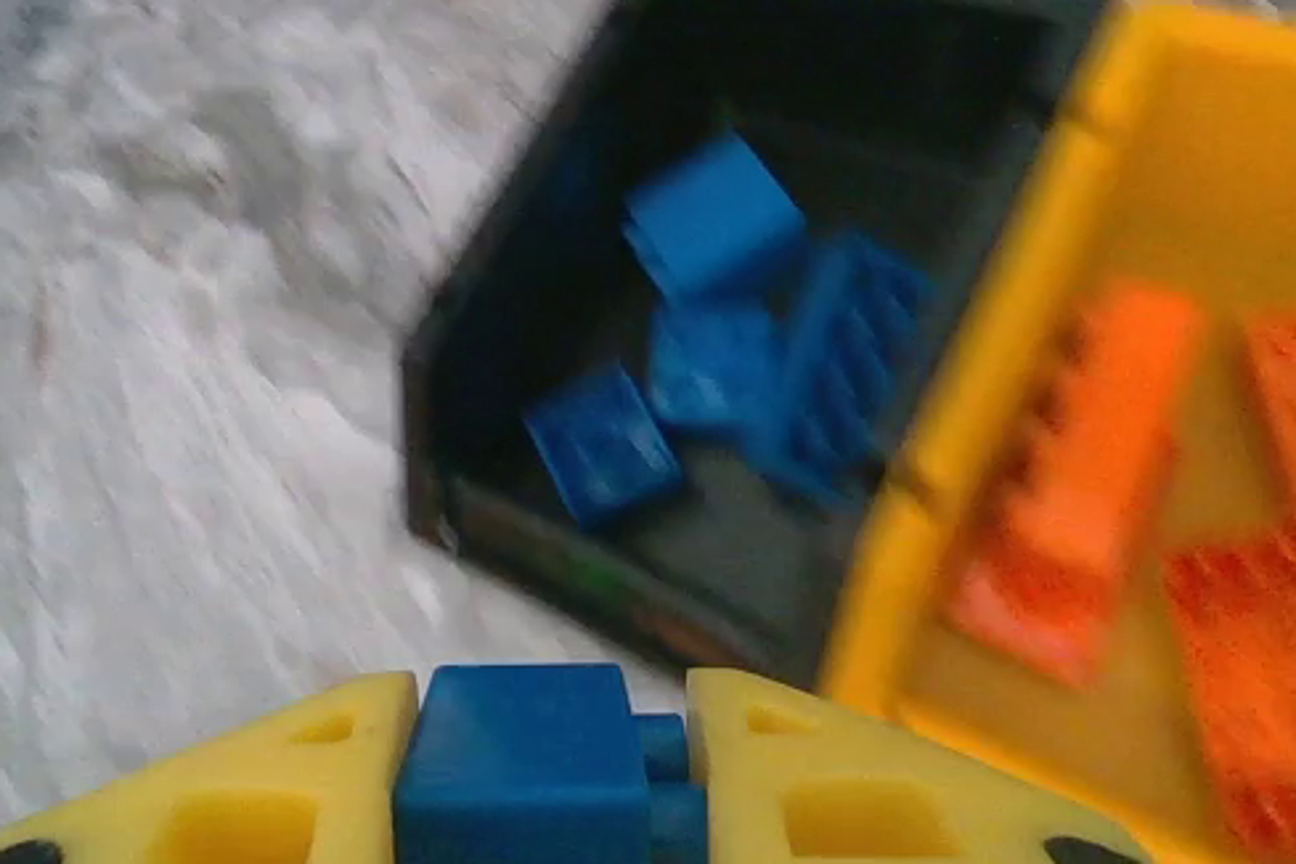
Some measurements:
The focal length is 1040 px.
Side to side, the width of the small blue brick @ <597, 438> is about 3.2 centimetres.
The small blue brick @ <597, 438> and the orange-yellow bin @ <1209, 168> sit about 16.4 centimetres from each other.
